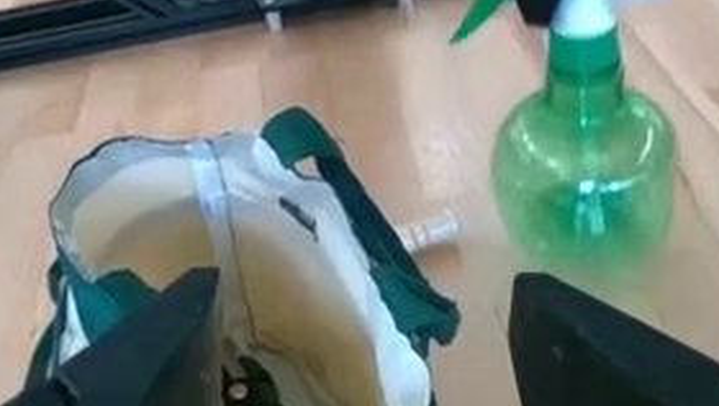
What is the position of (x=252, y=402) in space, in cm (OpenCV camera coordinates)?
(-5.0, 9.2, 38.6)

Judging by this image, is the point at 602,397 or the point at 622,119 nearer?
the point at 602,397

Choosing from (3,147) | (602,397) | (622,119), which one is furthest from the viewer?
(3,147)

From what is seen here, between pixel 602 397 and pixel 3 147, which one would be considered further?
pixel 3 147

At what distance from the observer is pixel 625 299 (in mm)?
425

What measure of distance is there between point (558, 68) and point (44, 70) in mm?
444

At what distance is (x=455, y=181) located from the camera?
0.503 meters

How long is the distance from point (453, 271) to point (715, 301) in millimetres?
127

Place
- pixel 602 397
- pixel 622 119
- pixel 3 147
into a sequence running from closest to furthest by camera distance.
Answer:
pixel 602 397 < pixel 622 119 < pixel 3 147

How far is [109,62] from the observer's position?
25.85 inches

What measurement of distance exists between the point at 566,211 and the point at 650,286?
0.181 ft

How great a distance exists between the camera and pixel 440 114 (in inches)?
21.77

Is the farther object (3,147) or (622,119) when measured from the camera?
(3,147)

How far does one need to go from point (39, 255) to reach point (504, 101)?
31.3 centimetres

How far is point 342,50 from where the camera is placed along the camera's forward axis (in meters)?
0.626

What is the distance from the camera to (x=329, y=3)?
655 mm

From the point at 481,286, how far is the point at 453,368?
0.054 metres

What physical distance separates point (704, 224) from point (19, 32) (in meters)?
0.552

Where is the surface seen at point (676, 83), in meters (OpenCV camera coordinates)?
(0.201, -0.077, 0.544)

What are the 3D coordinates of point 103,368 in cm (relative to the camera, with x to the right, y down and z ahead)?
(-2.3, 1.5, 7.5)

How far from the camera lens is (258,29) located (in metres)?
0.664

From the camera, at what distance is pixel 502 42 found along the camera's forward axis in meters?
0.603

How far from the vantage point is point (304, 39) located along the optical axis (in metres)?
0.642
